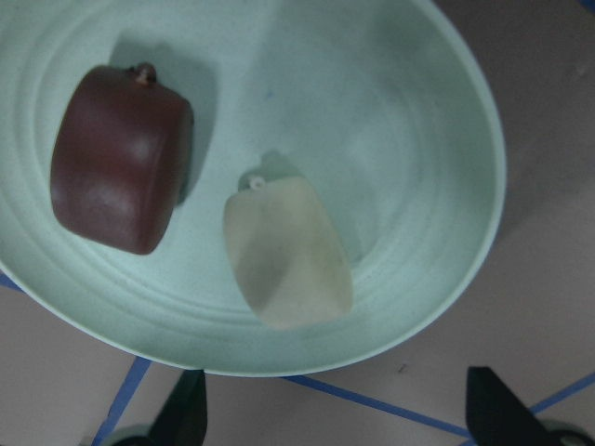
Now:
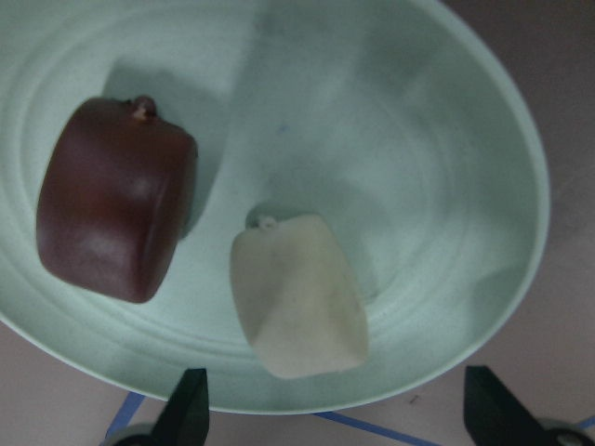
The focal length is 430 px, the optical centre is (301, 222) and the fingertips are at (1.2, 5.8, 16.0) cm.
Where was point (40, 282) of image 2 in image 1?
[48, 248]
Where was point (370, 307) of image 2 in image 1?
[355, 270]
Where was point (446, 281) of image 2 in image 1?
[423, 240]
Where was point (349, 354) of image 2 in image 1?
[332, 301]
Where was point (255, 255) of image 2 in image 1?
[245, 208]
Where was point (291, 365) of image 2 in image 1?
[279, 311]
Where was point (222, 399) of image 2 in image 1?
[220, 363]
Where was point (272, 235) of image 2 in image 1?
[261, 194]
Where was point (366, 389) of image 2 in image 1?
[353, 349]
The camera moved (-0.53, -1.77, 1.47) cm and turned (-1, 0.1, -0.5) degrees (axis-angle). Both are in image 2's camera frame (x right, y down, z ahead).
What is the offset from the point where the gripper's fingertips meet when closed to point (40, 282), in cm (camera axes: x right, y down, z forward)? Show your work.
Match in image 1: (48, 248)
Lens distortion: small
With the camera's turn undone = (48, 248) rotated by (1, -0.1, 0.5) degrees = (47, 238)
Parallax in y = 238 - 282 = -44 px
Pixels from centre = 238 - 222 = 16 px
Depth = (focal length × move down - pixels from centre × move ahead) / parallax = (430 × (-1.77) - 16 × 1.47) / (-44) = (-761.1 - 23.52) / (-44) = -784.62 / (-44) = 17.8 cm
Right of the camera = (x - centre x) × depth / focal length = (40 - 301) × 17.8 / 430 = -10.8 cm
Down from the camera = (y - centre y) × depth / focal length = (282 - 222) × 17.8 / 430 = 2.5 cm
Offset = (right, down, depth) - fingertips = (-10.8, 2.5, 17.8) - (1.2, 5.8, 16.0) = (-12.0, -3.3, 1.8) cm
Between the fingers? no
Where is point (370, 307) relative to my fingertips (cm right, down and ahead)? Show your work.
Match in image 1: (355, 270)
Lens distortion: small
With the camera's turn undone = (355, 270) rotated by (1, -0.1, 0.5) degrees = (354, 263)
Parallax in y = 263 - 307 = -44 px
Pixels from centre = 263 - 222 = 41 px
Depth = (focal length × move down - pixels from centre × move ahead) / parallax = (430 × (-1.77) - 41 × 1.47) / (-44) = (-761.1 - 60.27) / (-44) = -821.37 / (-44) = 18.7 cm
Right of the camera = (x - centre x) × depth / focal length = (370 - 301) × 18.7 / 430 = 3.0 cm
Down from the camera = (y - centre y) × depth / focal length = (307 - 222) × 18.7 / 430 = 3.7 cm
Offset = (right, down, depth) - fingertips = (3.0, 3.7, 18.7) - (1.2, 5.8, 16.0) = (1.8, -2.1, 2.7) cm
Between the fingers? no
